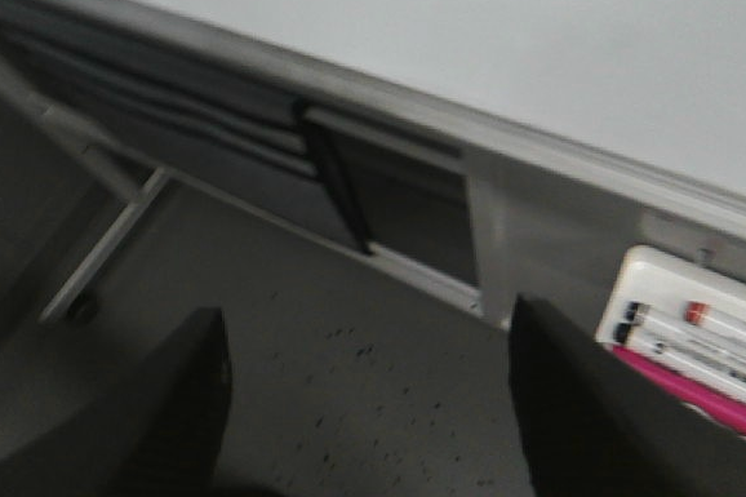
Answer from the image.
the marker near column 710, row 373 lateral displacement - 8 inches to the right
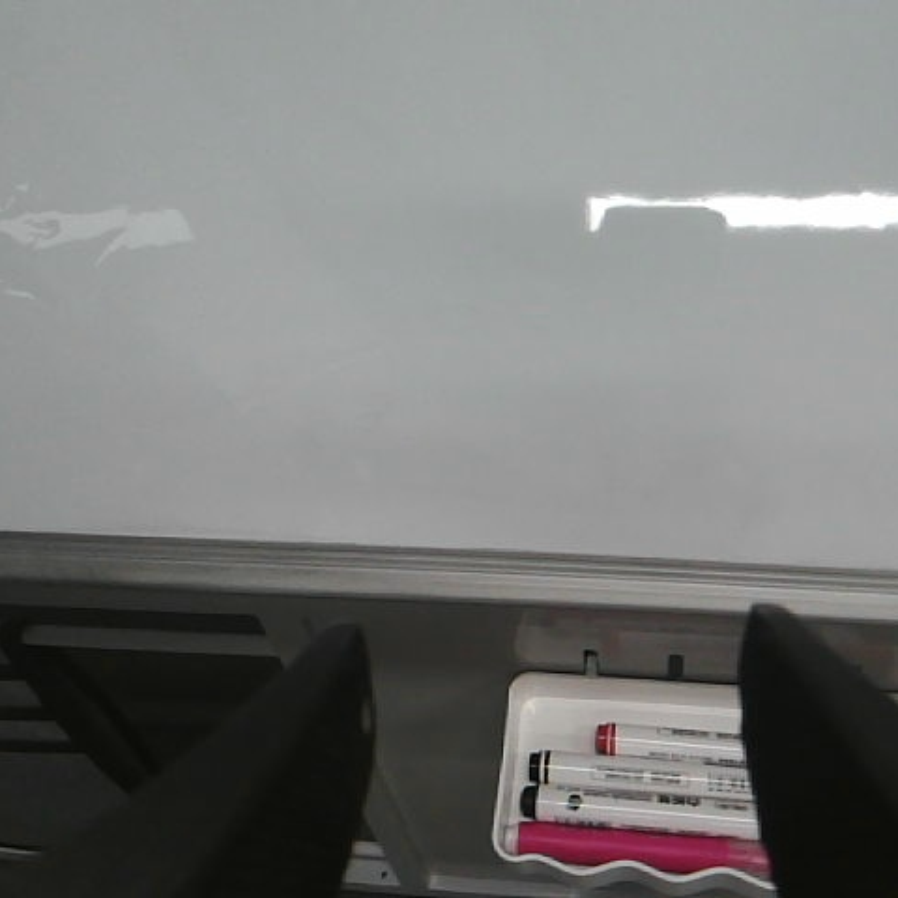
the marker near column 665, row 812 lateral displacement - 2 inches to the right
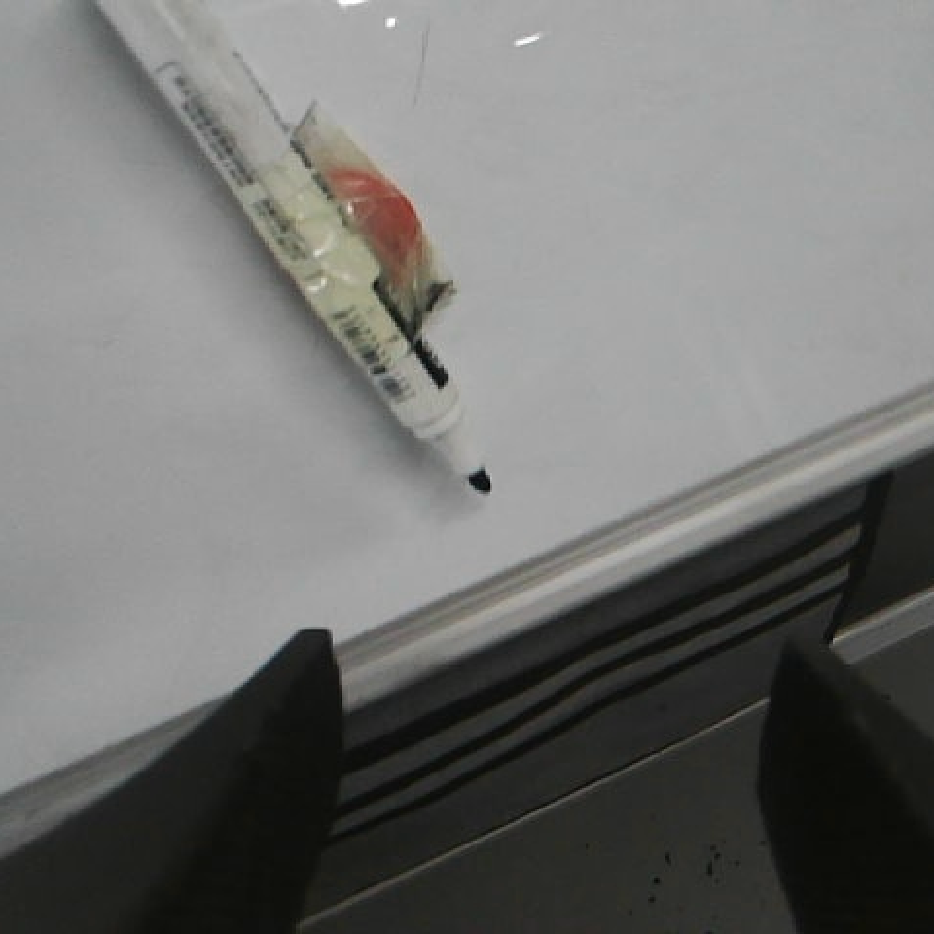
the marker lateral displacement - 3 inches to the left
